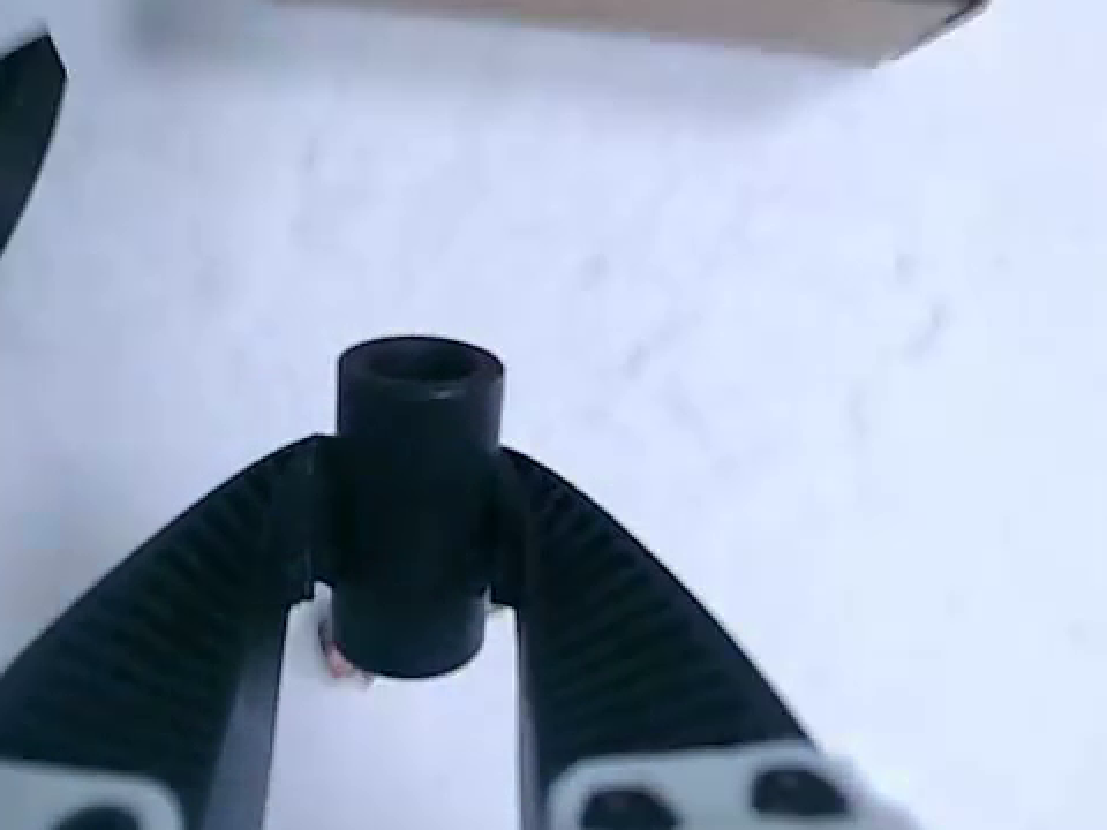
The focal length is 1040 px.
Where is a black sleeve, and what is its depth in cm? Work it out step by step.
Position in the image: (418, 526)
Edges: (395, 679), (443, 339)
Span in pixels = √((443 - 395)² + (679 - 339)²) = 343 px
Physical span ≈ 4.5 cm
Depth = focal length · physical span / span in pixels = 1040 · 4.5 / 343 = 13.6 cm
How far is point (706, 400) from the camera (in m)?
0.253
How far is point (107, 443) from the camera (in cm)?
27.1
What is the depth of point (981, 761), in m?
0.257
